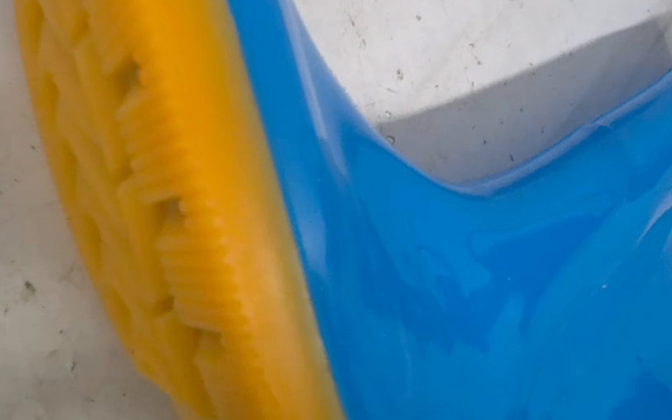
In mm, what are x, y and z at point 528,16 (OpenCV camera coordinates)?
(72, -71, 228)

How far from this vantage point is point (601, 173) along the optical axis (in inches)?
7.89

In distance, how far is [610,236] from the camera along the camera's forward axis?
7.98 inches

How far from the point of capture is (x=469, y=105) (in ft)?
0.676

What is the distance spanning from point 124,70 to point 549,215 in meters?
0.146

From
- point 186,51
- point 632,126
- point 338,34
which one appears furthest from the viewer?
point 632,126

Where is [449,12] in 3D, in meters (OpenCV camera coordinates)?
(0.038, -0.066, 0.204)

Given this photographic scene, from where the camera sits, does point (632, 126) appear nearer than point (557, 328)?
No

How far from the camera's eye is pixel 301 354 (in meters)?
0.073

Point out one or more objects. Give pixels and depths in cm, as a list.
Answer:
- orange sole (124,119): 7.1 cm

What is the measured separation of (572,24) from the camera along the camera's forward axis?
24.3 centimetres

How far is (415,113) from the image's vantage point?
19.2 cm

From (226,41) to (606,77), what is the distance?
0.730ft

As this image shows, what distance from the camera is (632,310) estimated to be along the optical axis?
218 millimetres

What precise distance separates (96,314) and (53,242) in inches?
0.78

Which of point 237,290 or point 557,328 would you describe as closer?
point 237,290

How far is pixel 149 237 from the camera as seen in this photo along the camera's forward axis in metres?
0.076
